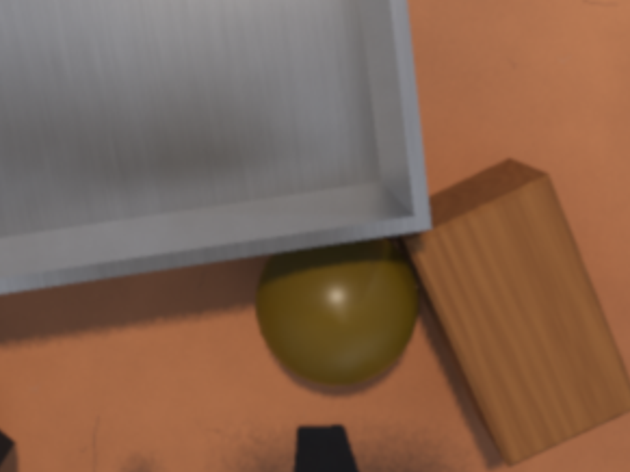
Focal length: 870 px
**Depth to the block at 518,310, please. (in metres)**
Approx. 0.200 metres

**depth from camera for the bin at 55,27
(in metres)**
Approx. 0.213 metres

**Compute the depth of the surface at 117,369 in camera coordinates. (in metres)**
Approx. 0.233 metres

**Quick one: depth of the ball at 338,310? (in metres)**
Approx. 0.193 metres

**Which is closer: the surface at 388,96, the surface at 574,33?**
The surface at 388,96

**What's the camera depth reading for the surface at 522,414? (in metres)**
Approx. 0.205 metres

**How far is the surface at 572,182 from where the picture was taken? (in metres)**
Approx. 0.231 metres

